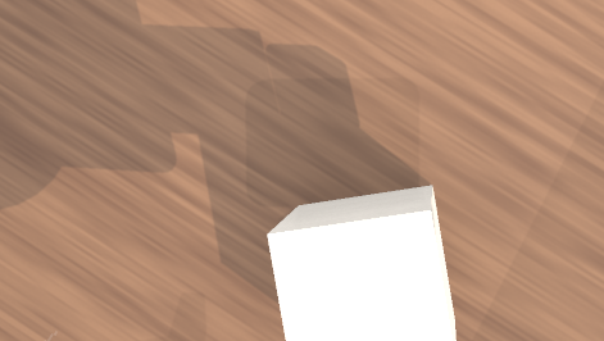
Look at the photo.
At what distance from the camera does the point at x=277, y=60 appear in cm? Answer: 19.8
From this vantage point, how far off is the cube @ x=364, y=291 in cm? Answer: 16.3
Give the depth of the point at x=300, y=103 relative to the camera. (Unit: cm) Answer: 19.9
